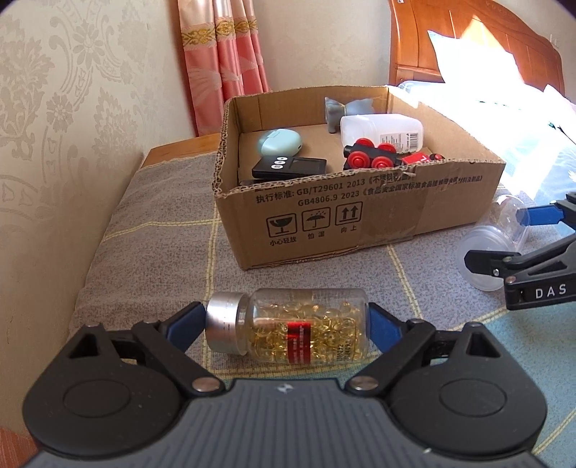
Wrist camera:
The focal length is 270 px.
1. Tell me how far into the scene point 316,30 sits, measured from the camera.
A: 1.009 meters
B: 0.479 meters
A: 1.009 meters
2. Is it the case that point 220,25 is closer to the camera than point 399,368?
A: Yes
B: No
B: No
3. Of point 180,45 and point 332,370, which sits deeper in the scene?
A: point 332,370
B: point 180,45
B: point 180,45
